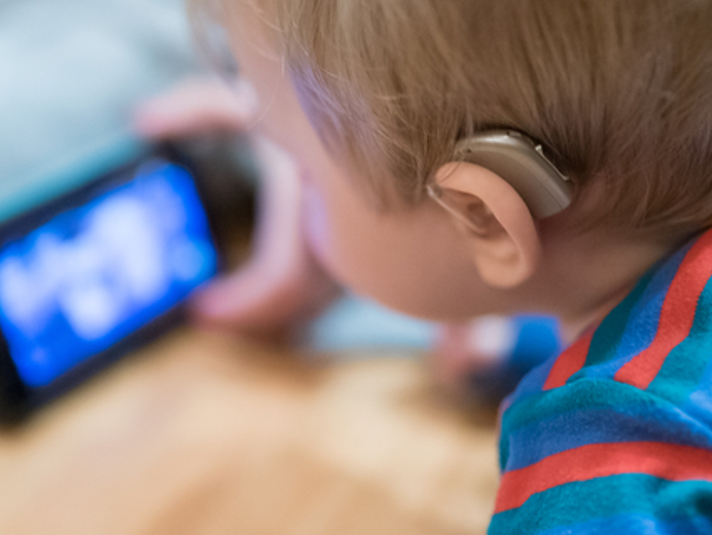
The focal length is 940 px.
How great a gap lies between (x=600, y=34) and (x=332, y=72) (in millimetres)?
99

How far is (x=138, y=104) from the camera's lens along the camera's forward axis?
73 cm

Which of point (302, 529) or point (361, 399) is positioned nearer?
point (302, 529)

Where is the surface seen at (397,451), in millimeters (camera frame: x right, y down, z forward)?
(25, 115, 589)

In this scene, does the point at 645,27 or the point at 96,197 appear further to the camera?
the point at 96,197

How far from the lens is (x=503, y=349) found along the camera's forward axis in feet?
2.08

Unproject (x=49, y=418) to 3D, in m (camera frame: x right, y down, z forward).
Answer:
(-0.20, 0.10, 0.59)

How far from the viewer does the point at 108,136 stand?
28.3 inches

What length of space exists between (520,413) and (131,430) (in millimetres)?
289

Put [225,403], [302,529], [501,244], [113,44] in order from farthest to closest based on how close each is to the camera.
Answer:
[113,44], [225,403], [302,529], [501,244]

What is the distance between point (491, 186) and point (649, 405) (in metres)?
0.09

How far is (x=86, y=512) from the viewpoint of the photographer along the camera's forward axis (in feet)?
1.72

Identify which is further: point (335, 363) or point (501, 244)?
point (335, 363)

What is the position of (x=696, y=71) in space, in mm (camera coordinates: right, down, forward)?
(114, -66, 333)

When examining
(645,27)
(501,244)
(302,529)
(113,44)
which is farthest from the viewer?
(113,44)

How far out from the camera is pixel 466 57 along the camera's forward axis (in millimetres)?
332

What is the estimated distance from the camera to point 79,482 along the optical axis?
55cm

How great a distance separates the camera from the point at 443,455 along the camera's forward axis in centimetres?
59

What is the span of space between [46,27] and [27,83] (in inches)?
4.8

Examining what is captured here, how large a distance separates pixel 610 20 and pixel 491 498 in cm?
32

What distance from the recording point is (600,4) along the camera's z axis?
0.32 metres

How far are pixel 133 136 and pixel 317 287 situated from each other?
6.9 inches

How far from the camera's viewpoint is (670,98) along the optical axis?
1.10 feet
